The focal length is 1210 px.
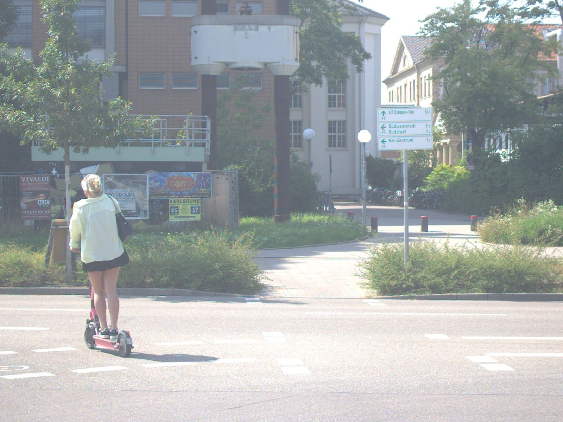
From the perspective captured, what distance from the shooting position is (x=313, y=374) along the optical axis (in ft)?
37.3

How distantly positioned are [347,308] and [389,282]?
2955 mm

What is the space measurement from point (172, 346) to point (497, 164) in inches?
1740

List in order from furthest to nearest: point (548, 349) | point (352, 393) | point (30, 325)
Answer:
point (30, 325), point (548, 349), point (352, 393)

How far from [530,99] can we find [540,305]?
39021mm

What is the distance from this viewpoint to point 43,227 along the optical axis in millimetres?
34093

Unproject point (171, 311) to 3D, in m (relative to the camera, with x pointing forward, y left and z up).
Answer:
(18.54, 1.69, -1.53)

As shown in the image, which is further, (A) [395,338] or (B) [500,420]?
(A) [395,338]

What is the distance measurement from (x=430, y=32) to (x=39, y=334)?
4779 centimetres

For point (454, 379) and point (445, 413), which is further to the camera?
point (454, 379)

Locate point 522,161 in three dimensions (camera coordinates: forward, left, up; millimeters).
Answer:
(55429, -11118, 2258)

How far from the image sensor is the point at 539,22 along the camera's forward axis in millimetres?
60522

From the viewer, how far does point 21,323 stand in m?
16.5

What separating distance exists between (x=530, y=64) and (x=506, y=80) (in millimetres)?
3088

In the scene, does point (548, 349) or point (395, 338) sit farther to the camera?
point (395, 338)

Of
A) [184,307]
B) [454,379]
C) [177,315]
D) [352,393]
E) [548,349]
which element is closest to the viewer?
[352,393]

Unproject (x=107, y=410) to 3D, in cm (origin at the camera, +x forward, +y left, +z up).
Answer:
(931, 134, -153)

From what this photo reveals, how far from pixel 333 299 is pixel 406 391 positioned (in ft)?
35.4

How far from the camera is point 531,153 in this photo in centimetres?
5353

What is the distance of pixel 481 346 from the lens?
13.7 metres

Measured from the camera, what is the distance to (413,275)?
70.3 ft

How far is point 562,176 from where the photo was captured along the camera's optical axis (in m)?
53.1

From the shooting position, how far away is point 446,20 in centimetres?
6056
